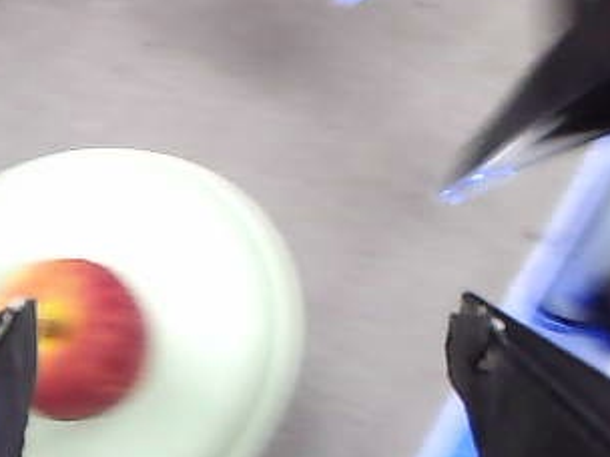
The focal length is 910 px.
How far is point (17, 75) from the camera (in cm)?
54.8
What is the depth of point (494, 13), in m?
0.55
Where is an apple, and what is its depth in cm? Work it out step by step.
Position in the image: (91, 323)
Endpoints: (43, 261), (108, 407)
Apparent size = sqrt((108 - 43)^2 + (407 - 261)^2) = 160 px
True size: about 7.3 cm
Distance from the camera = focal length * true size / apparent size = 910 * 7.3 / 160 = 41.5 cm
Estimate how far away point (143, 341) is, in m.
0.43
